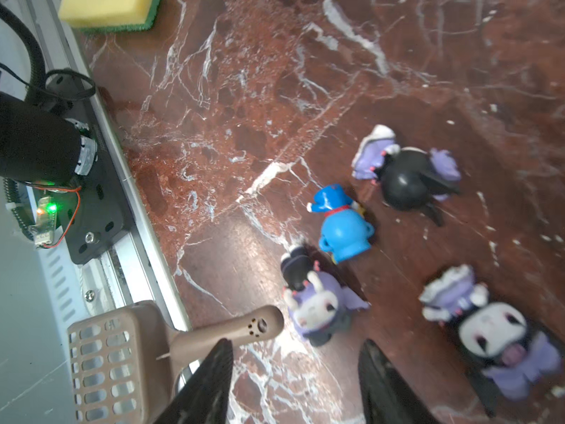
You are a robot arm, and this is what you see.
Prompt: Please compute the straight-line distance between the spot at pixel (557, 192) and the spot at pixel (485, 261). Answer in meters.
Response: 0.06

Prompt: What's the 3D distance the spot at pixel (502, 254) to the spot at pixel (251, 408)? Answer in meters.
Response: 0.19

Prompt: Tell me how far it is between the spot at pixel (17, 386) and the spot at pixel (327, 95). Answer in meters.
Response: 0.39

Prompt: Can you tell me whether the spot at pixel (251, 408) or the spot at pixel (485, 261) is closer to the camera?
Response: spot at pixel (485, 261)

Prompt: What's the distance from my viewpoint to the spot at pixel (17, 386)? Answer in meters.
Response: 0.24

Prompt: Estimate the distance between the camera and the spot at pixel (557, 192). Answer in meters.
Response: 0.13

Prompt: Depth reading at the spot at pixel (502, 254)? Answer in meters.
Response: 0.14

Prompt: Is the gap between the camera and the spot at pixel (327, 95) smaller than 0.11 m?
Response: No.

